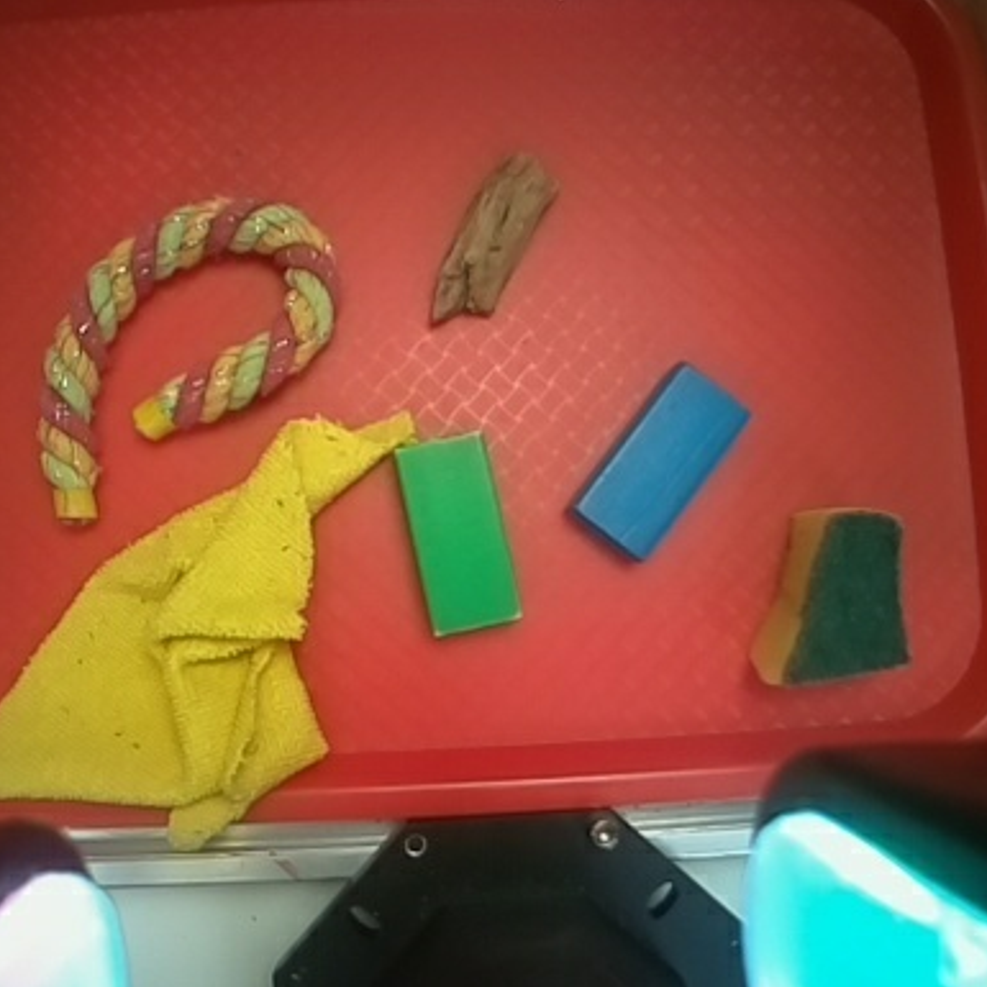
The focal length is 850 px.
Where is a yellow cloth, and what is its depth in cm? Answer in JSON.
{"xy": [190, 639], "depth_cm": 25.2}
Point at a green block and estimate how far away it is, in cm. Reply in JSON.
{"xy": [460, 534], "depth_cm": 26.2}
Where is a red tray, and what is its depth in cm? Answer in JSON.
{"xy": [816, 14], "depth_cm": 29.2}
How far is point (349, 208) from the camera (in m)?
0.283
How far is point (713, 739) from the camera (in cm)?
27.0
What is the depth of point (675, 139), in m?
0.288
